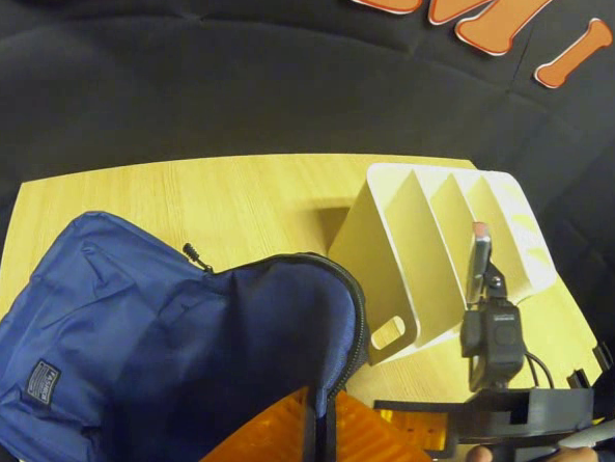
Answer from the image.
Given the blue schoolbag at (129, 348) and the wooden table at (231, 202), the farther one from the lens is the wooden table.
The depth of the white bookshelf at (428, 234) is 43.2cm.
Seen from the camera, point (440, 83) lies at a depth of 57.3cm.
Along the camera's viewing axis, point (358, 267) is 47.0cm out.
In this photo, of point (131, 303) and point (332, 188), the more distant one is point (332, 188).
